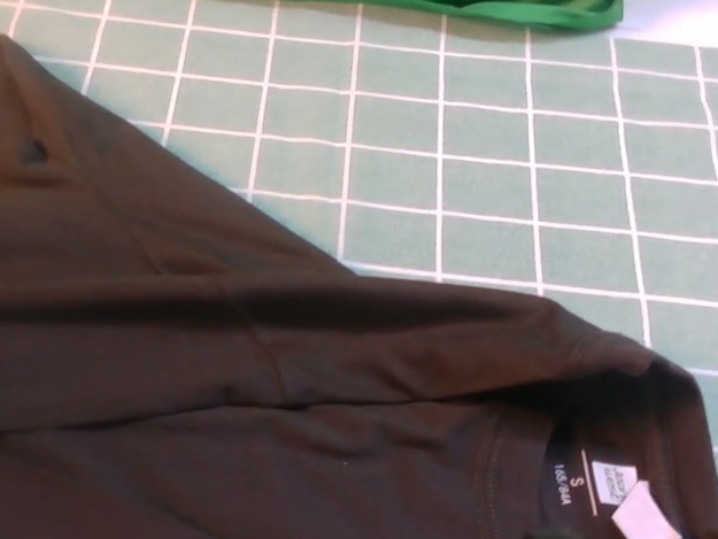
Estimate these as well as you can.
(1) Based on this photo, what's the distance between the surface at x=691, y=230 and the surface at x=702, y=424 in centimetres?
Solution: 12.1 cm
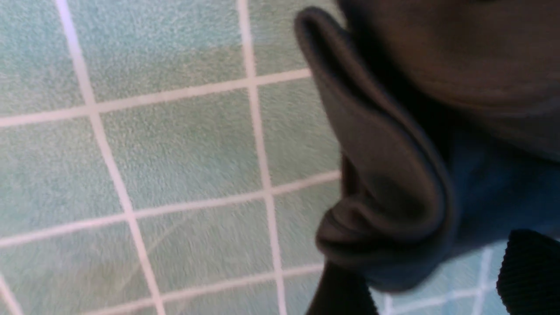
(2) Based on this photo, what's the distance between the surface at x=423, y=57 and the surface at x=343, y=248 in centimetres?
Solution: 5.2 cm
